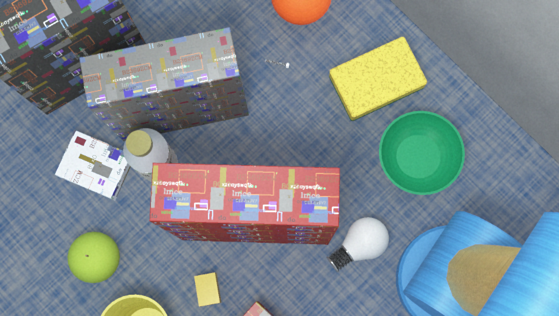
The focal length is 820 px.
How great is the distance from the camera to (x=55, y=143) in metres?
1.121

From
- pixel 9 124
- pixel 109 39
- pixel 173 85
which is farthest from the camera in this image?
pixel 9 124

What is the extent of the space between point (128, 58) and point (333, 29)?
0.331m

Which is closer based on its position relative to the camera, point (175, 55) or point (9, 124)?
point (175, 55)

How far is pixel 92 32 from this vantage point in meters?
0.973

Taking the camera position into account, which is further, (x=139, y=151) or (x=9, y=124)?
(x=9, y=124)

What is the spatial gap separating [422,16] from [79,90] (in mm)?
989

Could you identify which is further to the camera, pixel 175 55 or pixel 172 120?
pixel 172 120

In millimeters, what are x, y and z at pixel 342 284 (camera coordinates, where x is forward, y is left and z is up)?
(1082, -83, -167)

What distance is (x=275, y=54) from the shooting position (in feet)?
3.734

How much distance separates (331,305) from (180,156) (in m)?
0.284

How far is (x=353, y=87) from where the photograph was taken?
1.098 meters

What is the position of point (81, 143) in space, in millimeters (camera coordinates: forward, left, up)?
(1094, 263, 20)

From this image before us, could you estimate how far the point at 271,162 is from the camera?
3.647 feet

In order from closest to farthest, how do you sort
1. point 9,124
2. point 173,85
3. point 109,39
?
1. point 173,85
2. point 109,39
3. point 9,124

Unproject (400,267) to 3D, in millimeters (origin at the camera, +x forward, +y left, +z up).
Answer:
(1053, -155, -140)

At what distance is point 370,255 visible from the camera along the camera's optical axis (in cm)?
104.8

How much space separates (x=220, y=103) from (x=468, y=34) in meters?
0.878

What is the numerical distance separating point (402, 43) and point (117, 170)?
1.367 feet

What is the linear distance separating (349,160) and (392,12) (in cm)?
21.8

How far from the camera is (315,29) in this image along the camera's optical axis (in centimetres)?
114.4

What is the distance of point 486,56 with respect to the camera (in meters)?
1.754

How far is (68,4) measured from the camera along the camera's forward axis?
93.2 centimetres
